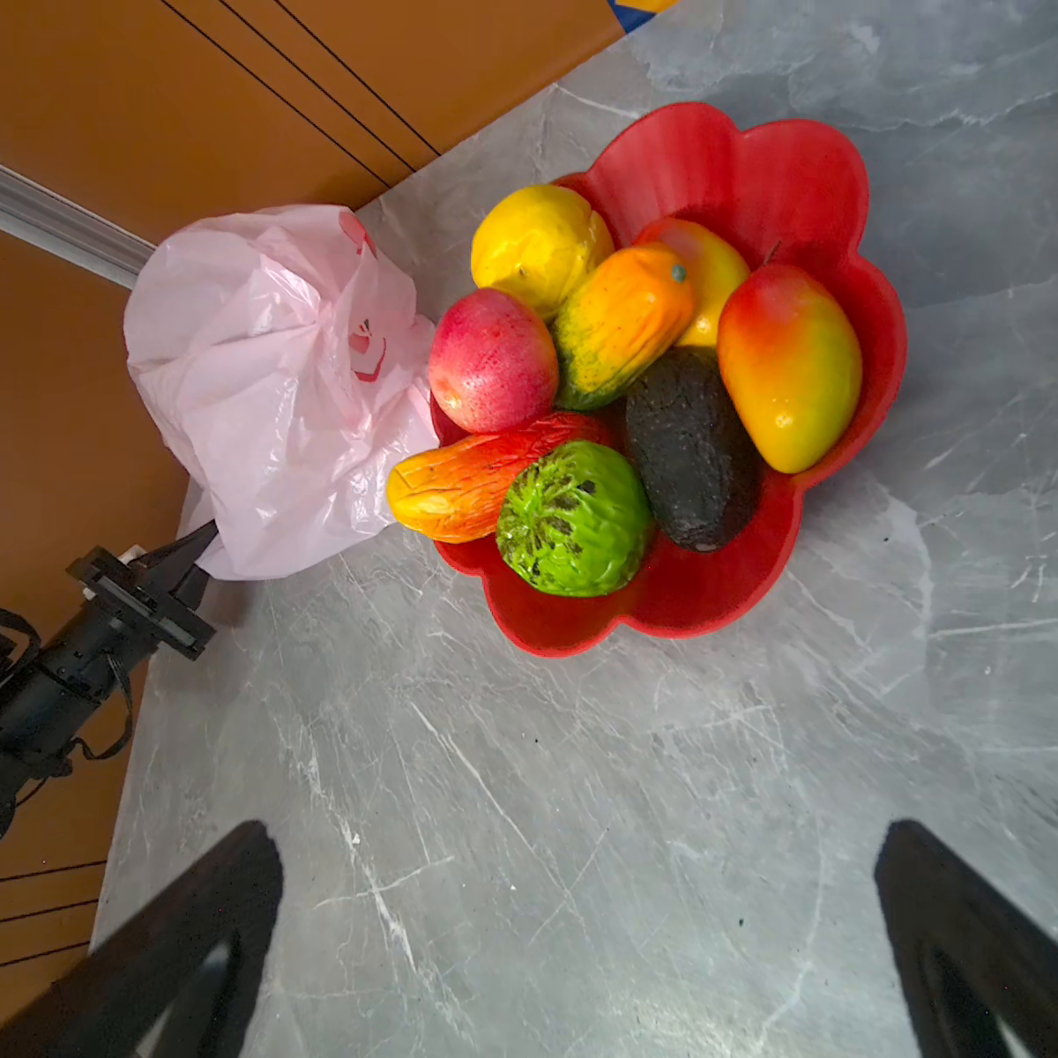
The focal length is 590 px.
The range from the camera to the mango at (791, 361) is twenty-one centimetres.
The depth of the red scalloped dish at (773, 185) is twenty-seven centimetres.
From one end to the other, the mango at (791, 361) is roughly seven centimetres.
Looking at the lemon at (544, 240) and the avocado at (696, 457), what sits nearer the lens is the avocado.
